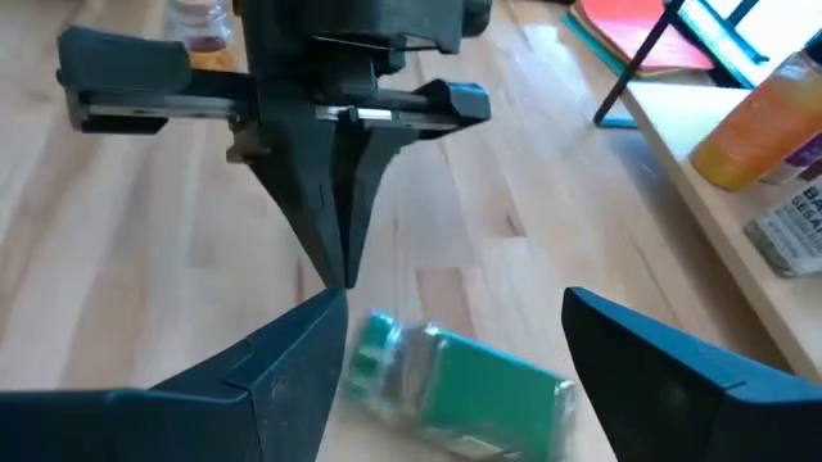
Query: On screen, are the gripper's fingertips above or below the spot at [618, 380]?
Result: Above.
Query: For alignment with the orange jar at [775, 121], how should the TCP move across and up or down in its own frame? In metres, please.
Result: 0.211 metres right, 0.030 metres up.
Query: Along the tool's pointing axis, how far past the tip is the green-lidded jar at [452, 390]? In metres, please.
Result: Approximately 0.047 metres.
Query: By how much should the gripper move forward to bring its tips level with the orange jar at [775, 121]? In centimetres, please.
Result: Approximately 17.1 centimetres.
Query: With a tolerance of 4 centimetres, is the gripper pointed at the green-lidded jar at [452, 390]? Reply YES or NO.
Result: NO.
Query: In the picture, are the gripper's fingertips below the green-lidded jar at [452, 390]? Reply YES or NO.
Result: NO.
